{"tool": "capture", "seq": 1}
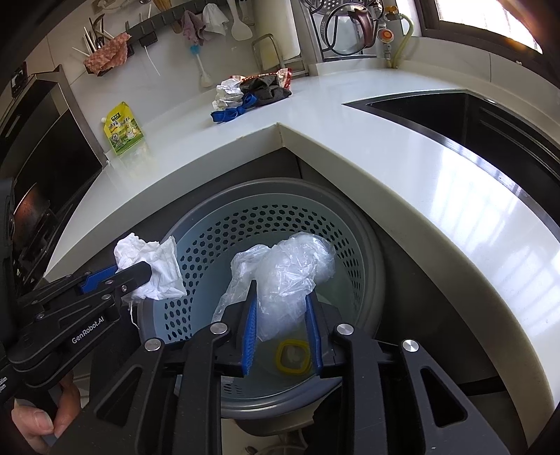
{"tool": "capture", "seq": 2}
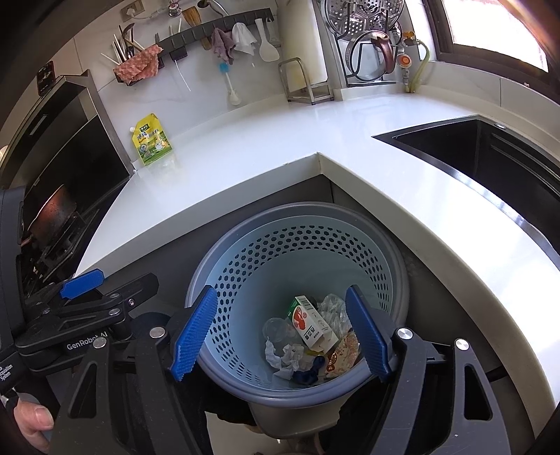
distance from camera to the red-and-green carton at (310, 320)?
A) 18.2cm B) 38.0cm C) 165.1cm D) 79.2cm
B
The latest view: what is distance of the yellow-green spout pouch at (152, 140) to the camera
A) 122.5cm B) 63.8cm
B
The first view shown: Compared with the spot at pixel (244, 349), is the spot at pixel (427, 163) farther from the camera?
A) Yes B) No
A
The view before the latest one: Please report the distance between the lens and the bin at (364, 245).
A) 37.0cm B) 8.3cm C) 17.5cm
C
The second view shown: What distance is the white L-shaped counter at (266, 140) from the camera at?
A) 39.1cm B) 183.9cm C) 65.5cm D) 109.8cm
A
